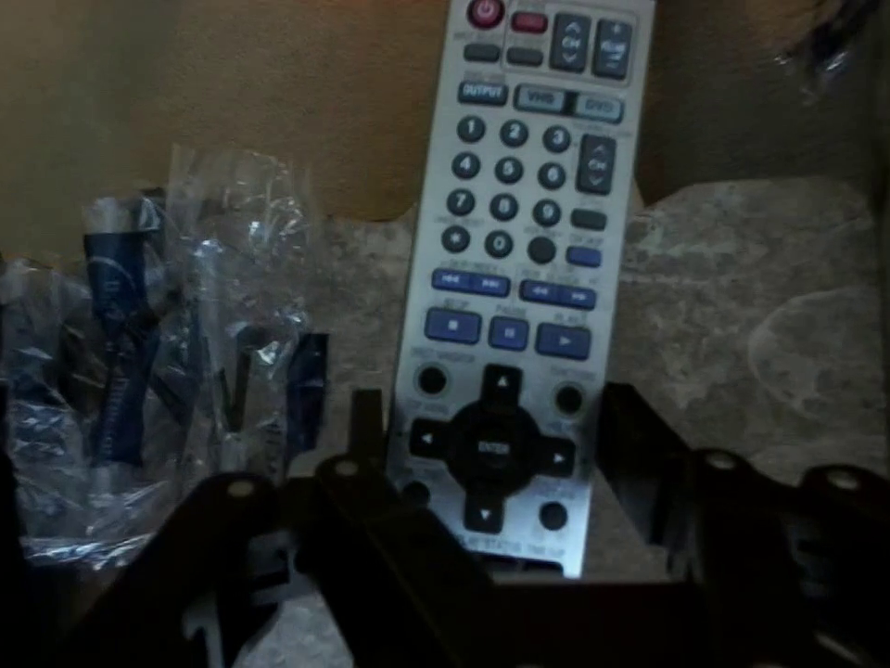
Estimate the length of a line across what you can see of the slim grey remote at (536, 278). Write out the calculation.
Physical span ≈ 4.9 cm
Edge pixels: (411, 262), (616, 289)
Span in pixels = √((616 − 411)² + (289 − 262)²) = 207 px
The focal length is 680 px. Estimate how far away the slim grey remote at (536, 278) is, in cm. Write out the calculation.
Depth = focal length × physical span ÷ span in pixels = 680 × 4.9 ÷ 207 = 16.1 cm
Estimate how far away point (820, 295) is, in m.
0.247
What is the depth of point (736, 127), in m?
0.792
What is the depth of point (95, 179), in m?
1.213
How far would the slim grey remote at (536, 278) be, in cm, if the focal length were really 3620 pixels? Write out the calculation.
Depth = focal length × physical span ÷ span in pixels = 3620 × 4.9 ÷ 207 = 85.7 cm
